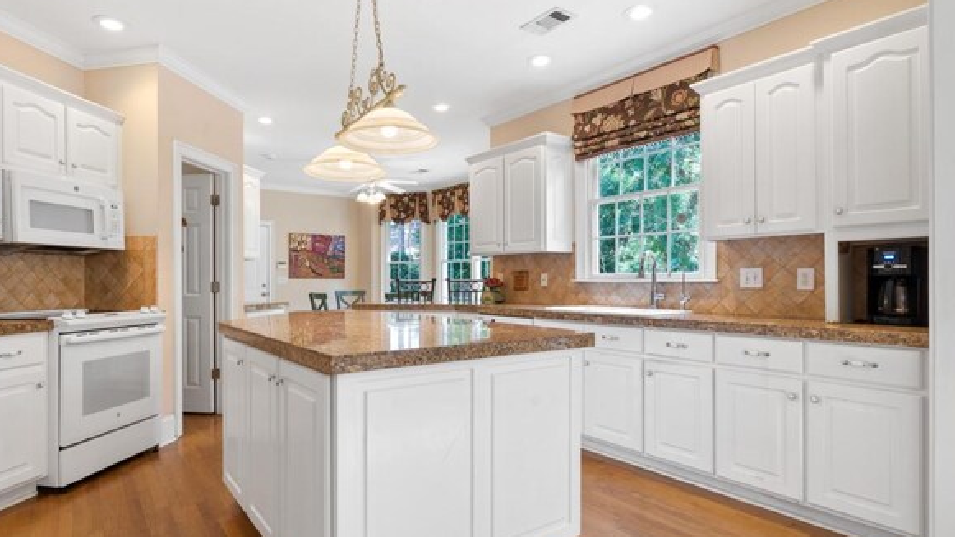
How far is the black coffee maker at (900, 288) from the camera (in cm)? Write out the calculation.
Edge pixels: (897, 242), (897, 324)
True size ~ 37.4 cm
Size in the image = 324 - 242 = 82 px
Focal length ~ 520 px
Depth = focal length * true size / size in the image = 520 * 37.4 / 82 = 237.2 cm
